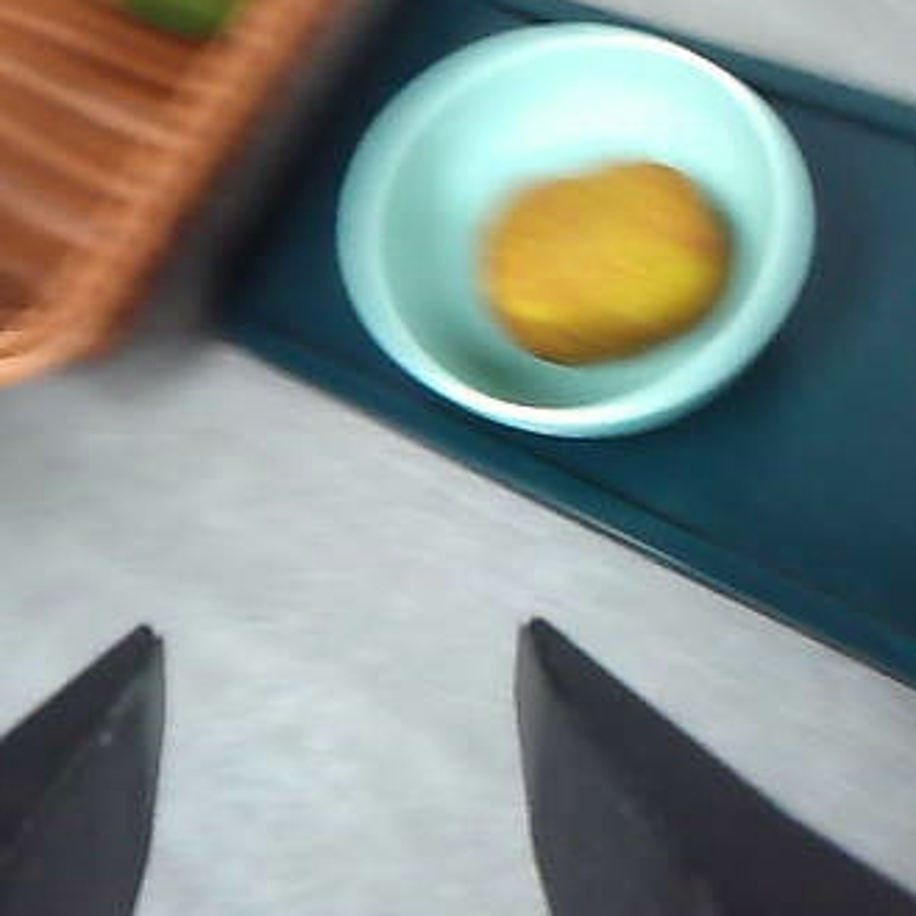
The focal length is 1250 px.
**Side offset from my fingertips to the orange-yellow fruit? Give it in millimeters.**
76 to the right

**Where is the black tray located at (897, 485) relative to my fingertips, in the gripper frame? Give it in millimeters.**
155 to the right / 85 down / 207 forward

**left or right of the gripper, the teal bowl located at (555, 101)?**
right

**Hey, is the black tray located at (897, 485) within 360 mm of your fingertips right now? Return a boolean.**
true

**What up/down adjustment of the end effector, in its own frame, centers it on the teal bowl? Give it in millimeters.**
9 up

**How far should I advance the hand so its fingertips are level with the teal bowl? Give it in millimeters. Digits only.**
279

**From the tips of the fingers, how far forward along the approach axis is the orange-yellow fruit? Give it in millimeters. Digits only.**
228

